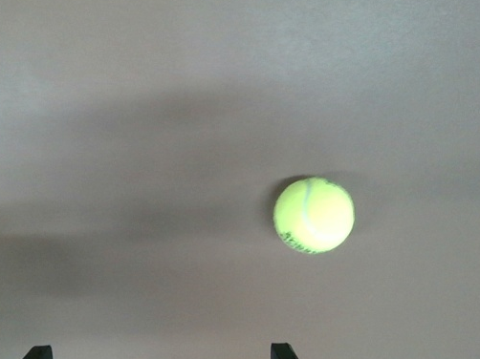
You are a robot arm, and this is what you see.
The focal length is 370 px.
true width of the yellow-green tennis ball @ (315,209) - 66 mm.
